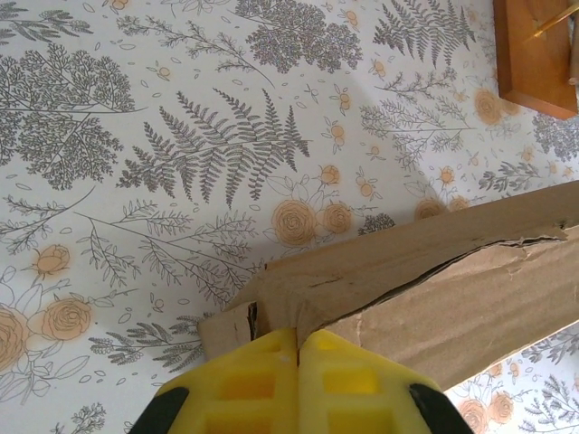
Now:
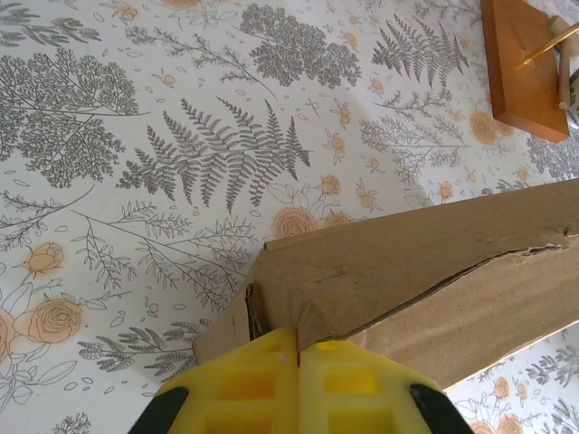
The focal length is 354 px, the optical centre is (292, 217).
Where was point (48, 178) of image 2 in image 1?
[49, 181]
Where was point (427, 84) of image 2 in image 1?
[431, 63]
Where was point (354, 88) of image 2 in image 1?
[354, 71]
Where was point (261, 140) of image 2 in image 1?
[259, 132]
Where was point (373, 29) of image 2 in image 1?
[375, 5]
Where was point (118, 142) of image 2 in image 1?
[115, 140]
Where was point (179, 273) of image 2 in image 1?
[182, 269]
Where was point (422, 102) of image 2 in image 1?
[424, 83]
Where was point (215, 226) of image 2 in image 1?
[216, 221]
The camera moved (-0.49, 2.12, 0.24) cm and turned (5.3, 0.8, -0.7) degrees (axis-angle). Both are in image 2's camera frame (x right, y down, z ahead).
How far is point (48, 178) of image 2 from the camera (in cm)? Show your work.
Match in image 1: (49, 181)
Lens distortion: small
With the camera's turn undone = (49, 181) rotated by (-5.3, -0.8, 0.7) degrees = (43, 211)
Parallax in y = 211 - 178 = 33 px
Pixels from centre = 211 - 217 = -6 px
Depth = (focal length · move down - pixels from centre · move ahead) / parallax = (354 · 2.12 - (-6) · 0.24) / 33 = (750.48 - (-1.44)) / 33 = 751.92 / 33 = 22.8 cm
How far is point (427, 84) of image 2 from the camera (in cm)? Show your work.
Match in image 1: (431, 63)
Lens distortion: small
With the camera's turn undone = (431, 63) rotated by (-5.3, -0.8, 0.7) degrees = (422, 103)
Parallax in y = 103 - 84 = 19 px
Pixels from centre = 103 - 217 = -114 px
Depth = (focal length · move down - pixels from centre · move ahead) / parallax = (354 · 2.12 - (-114) · 0.24) / 19 = (750.48 - (-27.36)) / 19 = 777.84 / 19 = 40.9 cm
